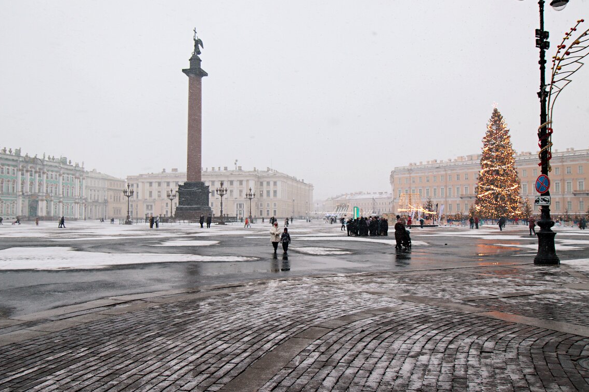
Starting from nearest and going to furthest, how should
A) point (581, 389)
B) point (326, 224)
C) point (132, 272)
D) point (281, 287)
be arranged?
point (581, 389), point (281, 287), point (132, 272), point (326, 224)

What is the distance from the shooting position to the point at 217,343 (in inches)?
190

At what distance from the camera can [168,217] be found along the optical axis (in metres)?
59.9

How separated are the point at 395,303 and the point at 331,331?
6.67ft

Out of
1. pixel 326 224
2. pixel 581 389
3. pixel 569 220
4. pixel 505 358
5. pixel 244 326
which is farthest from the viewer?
pixel 326 224

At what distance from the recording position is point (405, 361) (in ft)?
14.0

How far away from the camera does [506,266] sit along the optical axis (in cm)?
1253

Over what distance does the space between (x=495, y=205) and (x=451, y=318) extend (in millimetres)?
47032

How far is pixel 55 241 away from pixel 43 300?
58.5 ft

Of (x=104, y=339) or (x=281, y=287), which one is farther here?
(x=281, y=287)

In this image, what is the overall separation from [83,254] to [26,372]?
42.8 ft

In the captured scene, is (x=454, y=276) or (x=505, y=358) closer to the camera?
(x=505, y=358)

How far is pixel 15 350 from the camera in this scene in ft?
15.4

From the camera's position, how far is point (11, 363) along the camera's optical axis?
168 inches

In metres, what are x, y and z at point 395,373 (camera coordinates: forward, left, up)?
(3.93, -0.89, -1.57)

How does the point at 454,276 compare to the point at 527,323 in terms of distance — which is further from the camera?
the point at 454,276

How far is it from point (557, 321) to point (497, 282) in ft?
12.3

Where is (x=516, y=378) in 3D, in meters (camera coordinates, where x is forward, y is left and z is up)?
(3.79, -1.88, -1.55)

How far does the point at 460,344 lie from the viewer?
15.7 ft

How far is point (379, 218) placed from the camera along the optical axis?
36.2 m

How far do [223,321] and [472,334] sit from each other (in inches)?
122

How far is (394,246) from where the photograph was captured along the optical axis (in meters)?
20.7

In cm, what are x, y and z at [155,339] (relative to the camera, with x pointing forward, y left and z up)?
(502, 157, -163)
